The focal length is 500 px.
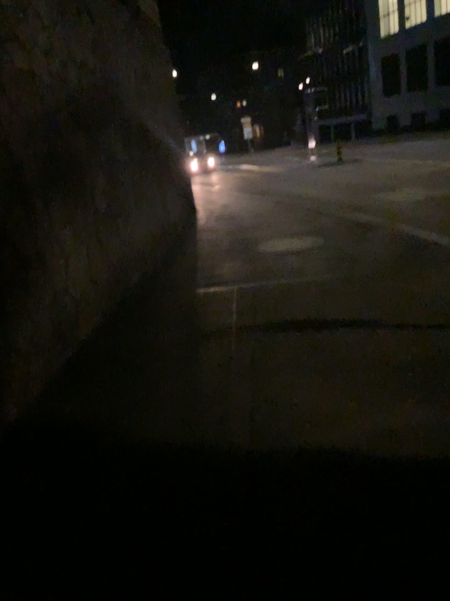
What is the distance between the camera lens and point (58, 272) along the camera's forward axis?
4.09 m

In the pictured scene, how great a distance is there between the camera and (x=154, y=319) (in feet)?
14.9

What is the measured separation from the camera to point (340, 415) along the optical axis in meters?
2.72

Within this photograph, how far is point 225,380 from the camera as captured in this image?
3.27 meters

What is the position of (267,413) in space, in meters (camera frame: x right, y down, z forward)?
(0.24, 0.67, 2.83)

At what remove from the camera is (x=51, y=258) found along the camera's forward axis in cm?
396

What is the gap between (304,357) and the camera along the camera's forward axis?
138 inches

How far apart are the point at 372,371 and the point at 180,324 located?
179 centimetres

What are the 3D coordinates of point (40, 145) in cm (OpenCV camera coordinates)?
(-147, -119, 403)

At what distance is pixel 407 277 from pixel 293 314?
121cm

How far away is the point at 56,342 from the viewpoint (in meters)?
3.84

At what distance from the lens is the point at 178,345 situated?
3.94 meters

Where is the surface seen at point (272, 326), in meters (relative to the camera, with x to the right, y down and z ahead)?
(0.40, 0.27, 4.17)

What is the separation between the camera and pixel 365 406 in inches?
110
